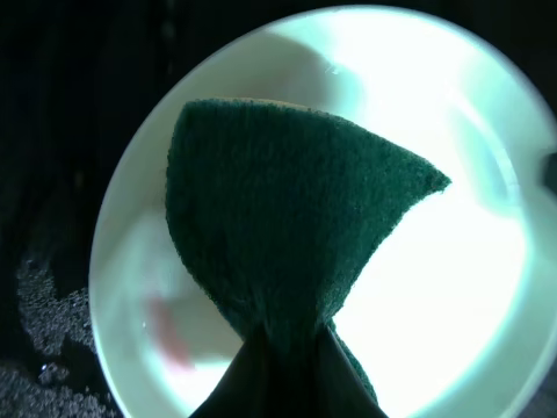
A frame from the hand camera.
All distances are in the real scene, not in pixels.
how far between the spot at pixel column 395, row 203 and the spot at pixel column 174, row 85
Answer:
8.9 cm
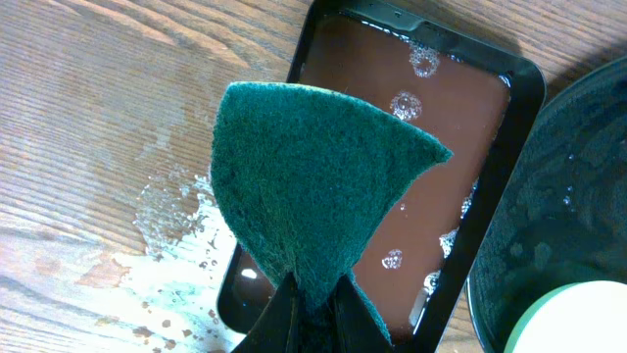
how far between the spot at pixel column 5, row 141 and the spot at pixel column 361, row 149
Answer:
31.4 cm
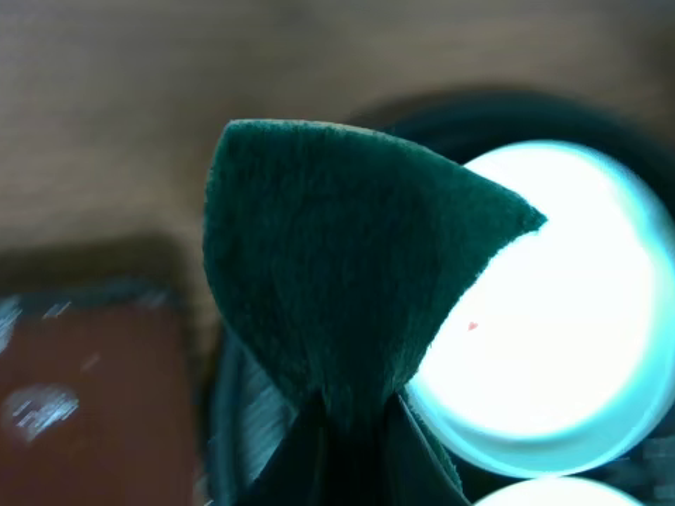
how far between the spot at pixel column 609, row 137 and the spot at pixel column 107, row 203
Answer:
30.2 cm
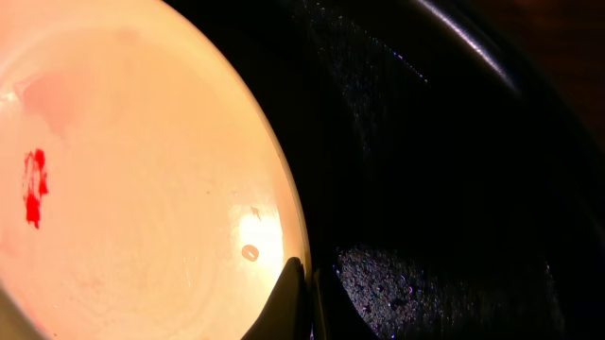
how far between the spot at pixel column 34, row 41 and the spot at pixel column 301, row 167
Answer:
11.1 cm
